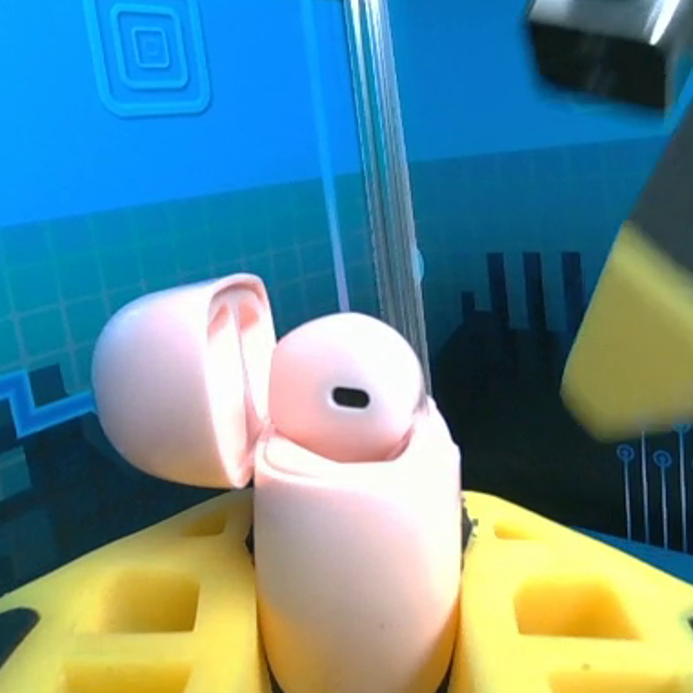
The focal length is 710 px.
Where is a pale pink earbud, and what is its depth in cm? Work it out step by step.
Position in the image: (344, 373)
Edge pixels: (270, 387), (422, 387)
Span in the image = 422 - 270 = 152 px
True span ≈ 1.5 cm
Depth = focal length × true span / span in the image = 710 × 1.5 / 152 = 7.0 cm
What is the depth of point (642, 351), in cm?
13.9
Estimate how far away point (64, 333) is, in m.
0.555
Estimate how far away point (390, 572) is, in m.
0.063
